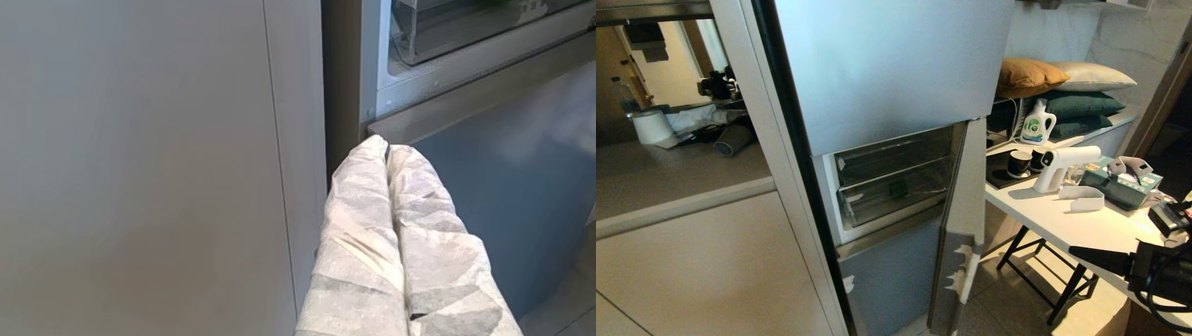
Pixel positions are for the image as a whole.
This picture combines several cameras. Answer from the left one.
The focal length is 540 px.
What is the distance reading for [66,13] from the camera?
1.568 feet

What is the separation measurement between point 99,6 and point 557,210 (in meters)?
0.932

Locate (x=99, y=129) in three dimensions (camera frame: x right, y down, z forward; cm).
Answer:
(-19.4, -3.6, 55.0)

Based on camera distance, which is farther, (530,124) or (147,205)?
(530,124)

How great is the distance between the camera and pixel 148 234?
2.142ft

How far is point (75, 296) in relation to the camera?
25.54 inches

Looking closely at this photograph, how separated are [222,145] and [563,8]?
571 millimetres

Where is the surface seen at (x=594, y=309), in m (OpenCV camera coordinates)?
(0.777, 0.372, 1.375)

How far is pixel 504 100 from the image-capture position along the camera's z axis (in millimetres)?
746

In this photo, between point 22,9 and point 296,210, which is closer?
point 22,9

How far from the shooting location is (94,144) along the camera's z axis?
1.824ft

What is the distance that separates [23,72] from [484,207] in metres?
0.679

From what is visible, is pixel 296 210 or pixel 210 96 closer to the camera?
pixel 210 96

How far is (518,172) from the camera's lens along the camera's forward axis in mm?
880

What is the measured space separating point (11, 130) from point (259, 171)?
0.281 meters

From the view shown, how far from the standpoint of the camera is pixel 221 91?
60.0cm

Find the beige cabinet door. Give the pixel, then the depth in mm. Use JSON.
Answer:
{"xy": [54, 177], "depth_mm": 553}

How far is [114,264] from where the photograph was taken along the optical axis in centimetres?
65.3
